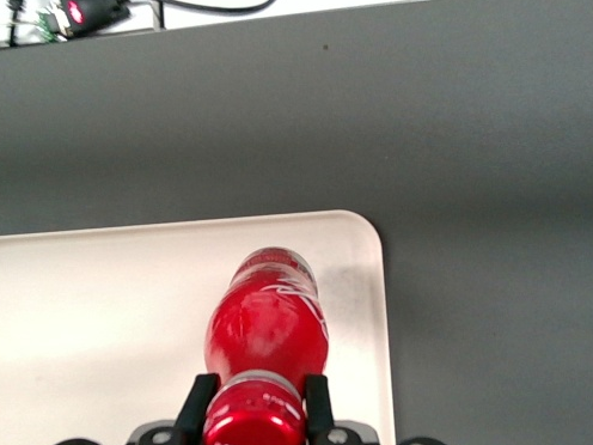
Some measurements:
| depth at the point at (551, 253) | 378 millimetres |
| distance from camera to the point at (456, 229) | 385 millimetres |
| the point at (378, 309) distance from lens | 379 millimetres |
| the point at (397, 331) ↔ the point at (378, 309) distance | 25 millimetres |
